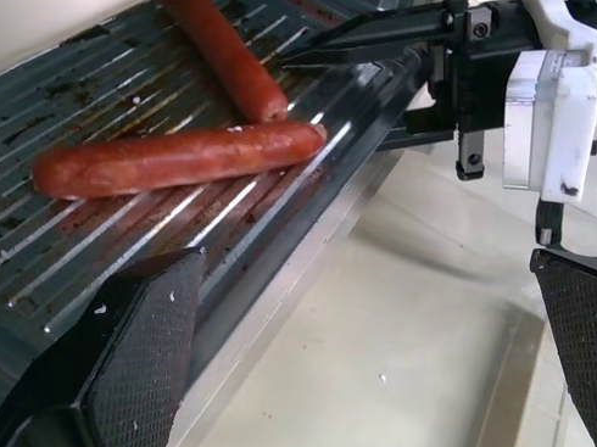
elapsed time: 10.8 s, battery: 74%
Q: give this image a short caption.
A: sausages on a ridged grill tray
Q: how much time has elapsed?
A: 10.8 seconds have elapsed.
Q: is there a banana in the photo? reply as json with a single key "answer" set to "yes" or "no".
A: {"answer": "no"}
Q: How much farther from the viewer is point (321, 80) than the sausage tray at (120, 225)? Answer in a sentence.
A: It's 0.048 metres deeper.
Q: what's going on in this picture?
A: two reddish sausages lie on a dark ridged grill tray, with black and white robot gripper parts around them.
